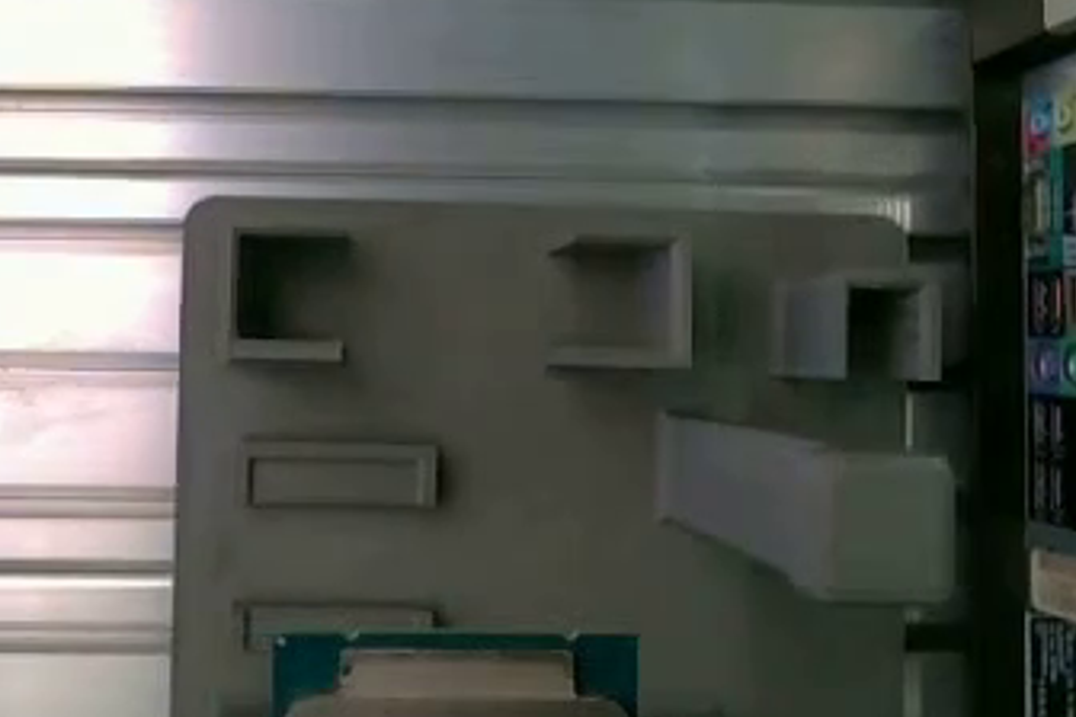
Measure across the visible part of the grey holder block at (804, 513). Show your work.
Physical size ≈ 2.8 cm
Opposite edges: (793, 584), (816, 442)
Apparent size = sqrt((816 - 793)^2 + (584 - 442)^2) = 144 px
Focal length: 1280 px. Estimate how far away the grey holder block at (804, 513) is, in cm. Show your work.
Distance = focal length * physical size / apparent size = 1280 * 2.8 / 144 = 24.9 cm
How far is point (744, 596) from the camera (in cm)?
37.8
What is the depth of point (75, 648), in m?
0.376
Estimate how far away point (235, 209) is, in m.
0.377
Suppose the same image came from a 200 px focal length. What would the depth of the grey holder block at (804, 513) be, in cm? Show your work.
Distance = focal length * physical size / apparent size = 200 * 2.8 / 144 = 3.9 cm
